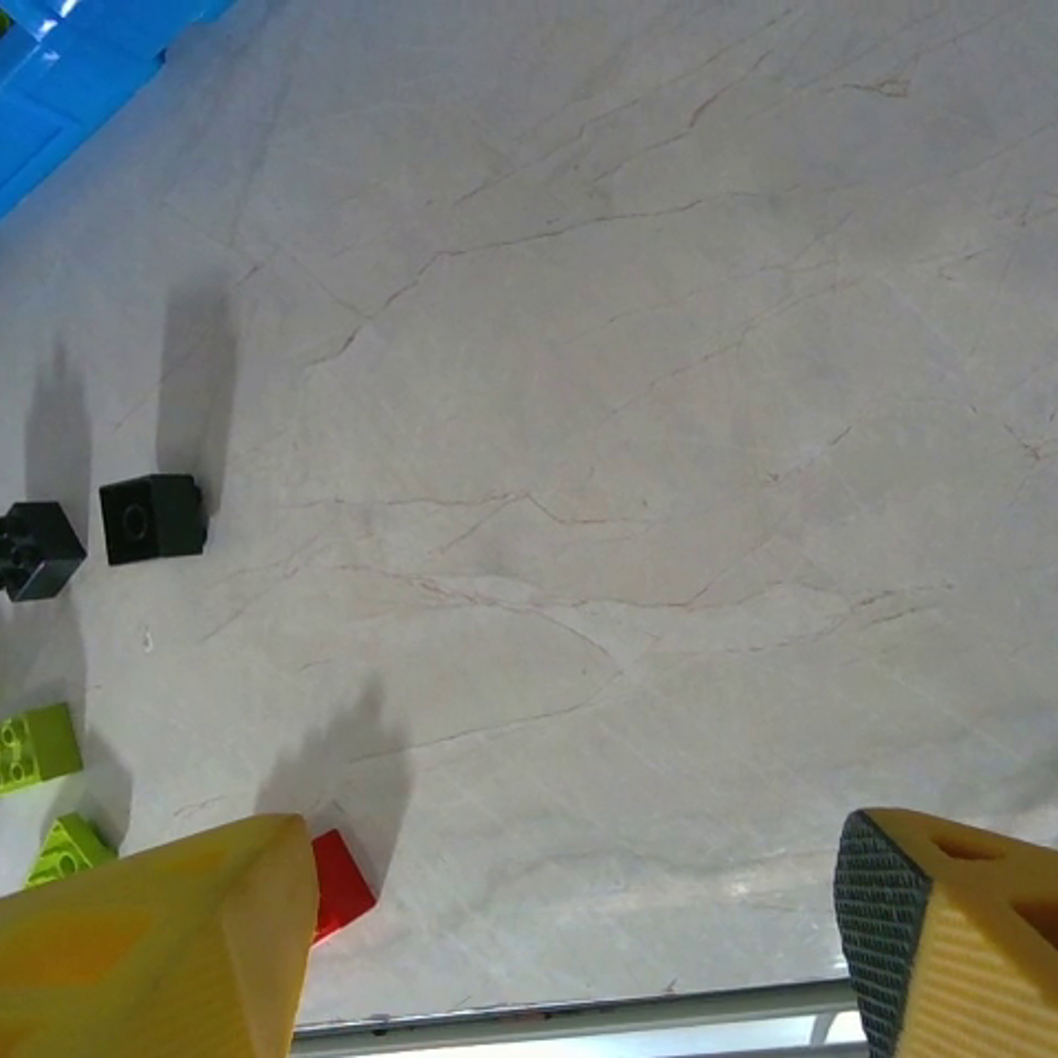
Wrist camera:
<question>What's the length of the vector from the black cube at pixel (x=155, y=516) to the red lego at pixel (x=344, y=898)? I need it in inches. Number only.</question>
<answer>6.1</answer>
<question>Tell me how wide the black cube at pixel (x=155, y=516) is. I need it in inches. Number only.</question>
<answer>1.5</answer>
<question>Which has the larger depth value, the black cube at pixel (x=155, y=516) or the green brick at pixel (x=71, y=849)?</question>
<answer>green brick</answer>
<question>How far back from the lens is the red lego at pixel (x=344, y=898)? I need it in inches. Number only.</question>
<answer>12.1</answer>
